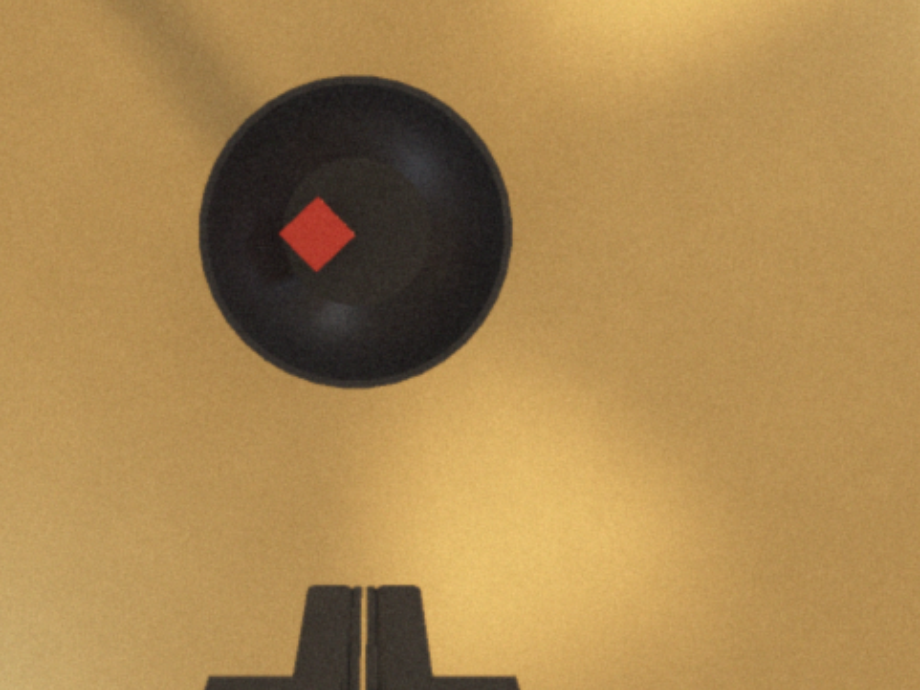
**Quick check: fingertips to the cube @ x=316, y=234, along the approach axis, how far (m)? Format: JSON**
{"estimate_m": 0.143}

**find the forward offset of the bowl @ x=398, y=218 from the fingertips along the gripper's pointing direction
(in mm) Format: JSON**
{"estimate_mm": 163}

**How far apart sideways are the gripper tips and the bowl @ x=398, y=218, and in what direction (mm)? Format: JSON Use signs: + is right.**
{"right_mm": 13}

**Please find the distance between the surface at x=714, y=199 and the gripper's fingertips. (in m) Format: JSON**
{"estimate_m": 0.237}

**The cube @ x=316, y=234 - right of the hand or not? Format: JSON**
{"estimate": false}

